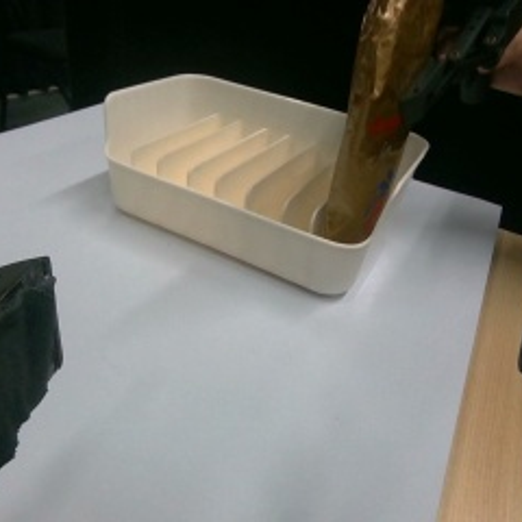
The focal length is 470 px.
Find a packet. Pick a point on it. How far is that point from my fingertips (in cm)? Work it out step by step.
Where the fingertips would meet: pixel (286, 292), depth ≈ 11.4 cm
Packet: pixel (359, 157), depth ≈ 30.5 cm
Ahead = object depth - fingertip depth = 30.5 - 11.4 = 19.1 cm
Right of the fingertips ≈ 6.4 cm
Down from the fingertips ≈ -7.4 cm
Distance = sqrt(ahead^2 + right^2 + down^2) = sqrt(19.1^2 + 6.4^2 + (-7.4)^2) = 21.5 cm
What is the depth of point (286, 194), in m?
0.366
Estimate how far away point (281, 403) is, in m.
0.260
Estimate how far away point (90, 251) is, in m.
0.354
